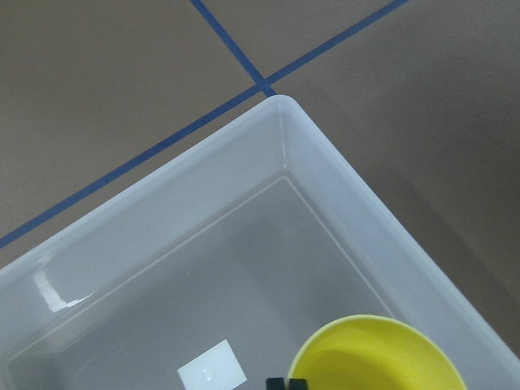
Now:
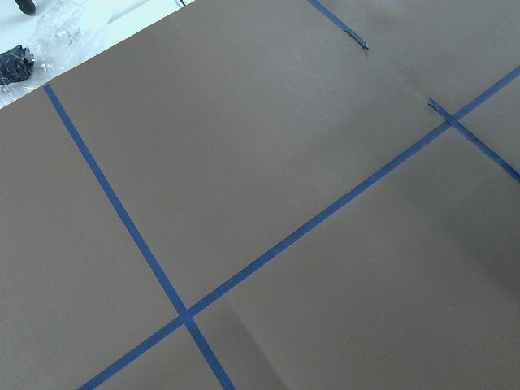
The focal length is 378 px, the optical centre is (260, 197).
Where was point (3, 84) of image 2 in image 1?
out of view
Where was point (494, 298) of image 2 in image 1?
out of view
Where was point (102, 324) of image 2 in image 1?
[176, 93]
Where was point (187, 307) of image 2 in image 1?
[263, 77]
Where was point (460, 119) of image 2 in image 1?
out of view
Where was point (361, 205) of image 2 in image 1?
out of view
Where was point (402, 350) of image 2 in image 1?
[497, 111]
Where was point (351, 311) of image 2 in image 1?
[440, 78]
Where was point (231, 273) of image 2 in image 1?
[308, 47]
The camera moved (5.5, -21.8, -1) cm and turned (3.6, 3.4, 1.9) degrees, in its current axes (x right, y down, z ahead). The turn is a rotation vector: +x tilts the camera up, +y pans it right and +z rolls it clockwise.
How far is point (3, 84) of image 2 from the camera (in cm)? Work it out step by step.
Same point in image 1: out of view, so can't triangulate
Depth ≈ 63.1 cm
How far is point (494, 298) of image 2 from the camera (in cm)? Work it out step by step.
Same point in image 1: out of view, so can't triangulate
Depth ≈ 39.2 cm
